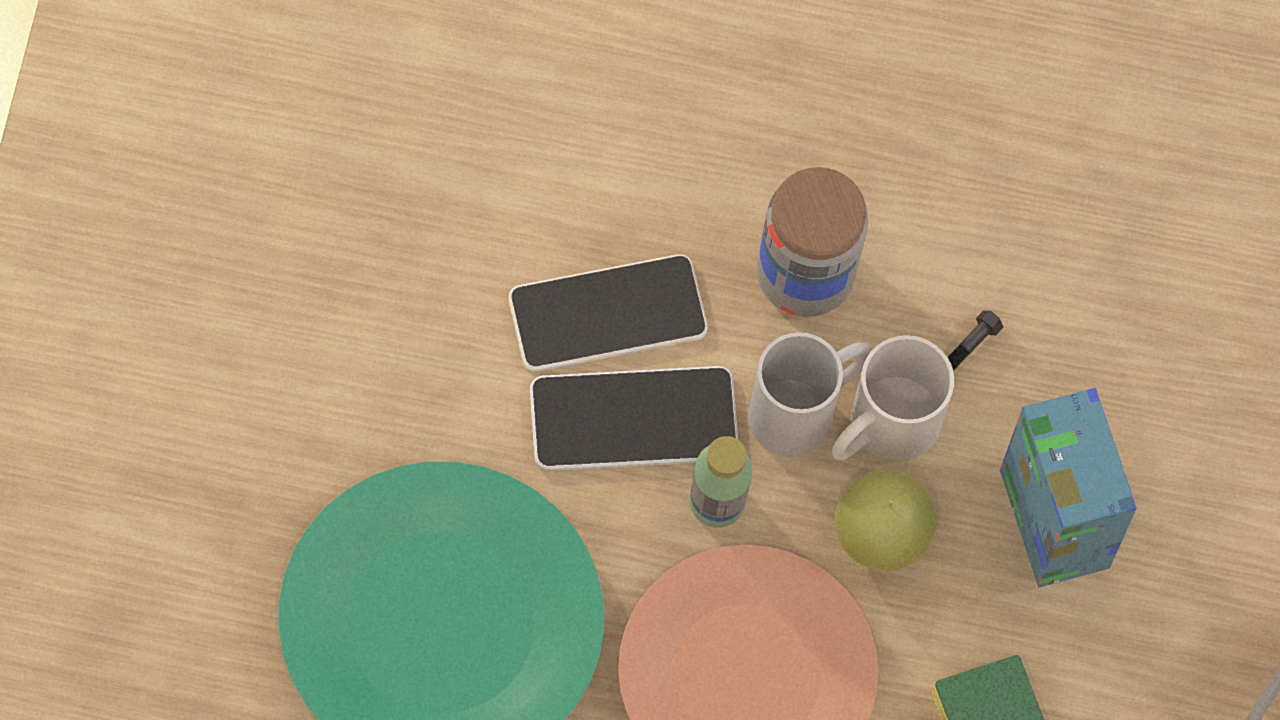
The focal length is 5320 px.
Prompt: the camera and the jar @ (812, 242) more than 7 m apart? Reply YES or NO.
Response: NO

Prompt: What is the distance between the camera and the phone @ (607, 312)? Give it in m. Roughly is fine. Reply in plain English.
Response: It's about 4.2 m away.

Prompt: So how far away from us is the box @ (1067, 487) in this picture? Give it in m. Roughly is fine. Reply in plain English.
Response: Looks like 4.0 m.

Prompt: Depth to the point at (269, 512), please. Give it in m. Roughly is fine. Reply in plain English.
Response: 4.2 m, roughly.

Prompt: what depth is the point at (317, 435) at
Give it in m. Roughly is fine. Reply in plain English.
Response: The point at (317, 435) sits about 4.2 m away.

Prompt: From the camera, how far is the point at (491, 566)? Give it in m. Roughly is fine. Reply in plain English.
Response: Close to 4.2 m.

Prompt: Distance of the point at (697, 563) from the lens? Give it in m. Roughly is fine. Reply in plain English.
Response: 4.2 m from the camera.

